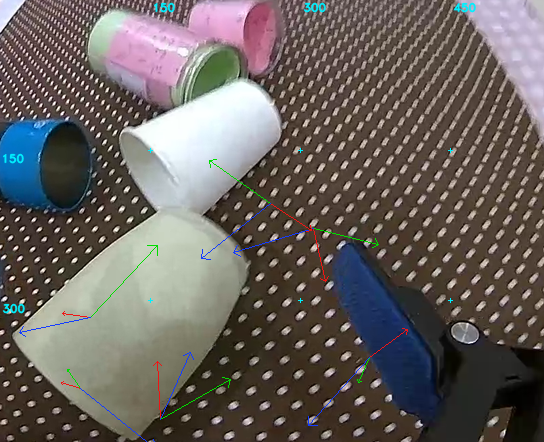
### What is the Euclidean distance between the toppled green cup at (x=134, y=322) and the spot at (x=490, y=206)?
around 22.5 centimeters

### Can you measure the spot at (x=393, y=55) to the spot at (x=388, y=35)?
around 3.1 centimeters

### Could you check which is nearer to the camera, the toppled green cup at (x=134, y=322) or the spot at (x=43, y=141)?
the toppled green cup at (x=134, y=322)

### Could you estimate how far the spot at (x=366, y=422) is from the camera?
around 19.7 centimeters

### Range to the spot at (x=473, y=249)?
around 24.0 centimeters

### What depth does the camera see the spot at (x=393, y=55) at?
around 33.8 centimeters

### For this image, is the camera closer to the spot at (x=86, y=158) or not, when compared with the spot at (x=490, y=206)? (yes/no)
no

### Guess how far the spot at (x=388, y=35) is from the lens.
around 35.4 centimeters

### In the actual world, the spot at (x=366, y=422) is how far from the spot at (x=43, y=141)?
around 25.4 centimeters

